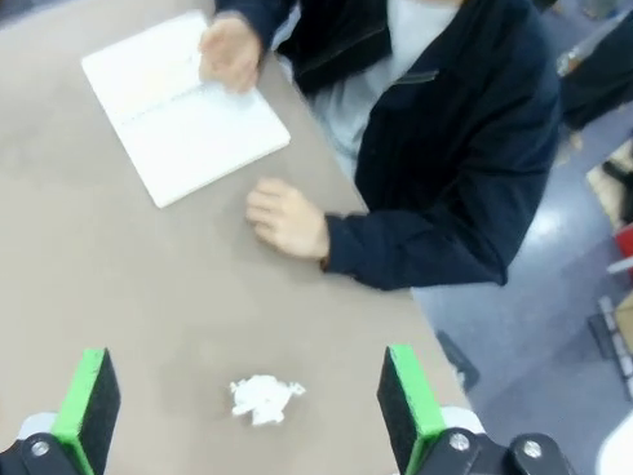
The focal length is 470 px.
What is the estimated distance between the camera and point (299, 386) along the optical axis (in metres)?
0.56

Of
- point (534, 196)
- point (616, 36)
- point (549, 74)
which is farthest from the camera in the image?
point (616, 36)

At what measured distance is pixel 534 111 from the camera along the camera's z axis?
522 mm

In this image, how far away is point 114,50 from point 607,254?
2063 millimetres

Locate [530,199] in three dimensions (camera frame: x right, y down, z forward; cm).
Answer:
(27.9, -5.0, 57.0)

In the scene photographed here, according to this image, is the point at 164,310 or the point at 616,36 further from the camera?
the point at 616,36

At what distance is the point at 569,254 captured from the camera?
5.906 feet

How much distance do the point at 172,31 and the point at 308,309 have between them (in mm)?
481

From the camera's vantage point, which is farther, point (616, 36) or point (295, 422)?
point (616, 36)

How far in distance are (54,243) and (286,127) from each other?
1.181 feet

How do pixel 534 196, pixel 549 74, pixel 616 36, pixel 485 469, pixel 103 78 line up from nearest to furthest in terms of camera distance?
pixel 485 469, pixel 549 74, pixel 534 196, pixel 103 78, pixel 616 36

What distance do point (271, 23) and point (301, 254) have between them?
1.168 feet

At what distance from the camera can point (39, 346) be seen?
50.6 centimetres

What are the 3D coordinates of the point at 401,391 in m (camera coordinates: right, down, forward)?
(0.022, 0.039, 0.115)

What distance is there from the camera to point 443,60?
57.6cm

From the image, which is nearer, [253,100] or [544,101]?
[544,101]

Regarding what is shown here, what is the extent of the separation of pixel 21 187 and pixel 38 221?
0.197ft

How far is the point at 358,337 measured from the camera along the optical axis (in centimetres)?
59.6

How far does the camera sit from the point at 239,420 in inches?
21.05

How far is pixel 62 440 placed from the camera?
0.292 feet

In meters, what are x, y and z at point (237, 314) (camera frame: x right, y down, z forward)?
(-0.098, 0.095, 0.573)

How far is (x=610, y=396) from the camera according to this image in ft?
5.45

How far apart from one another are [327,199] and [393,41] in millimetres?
256
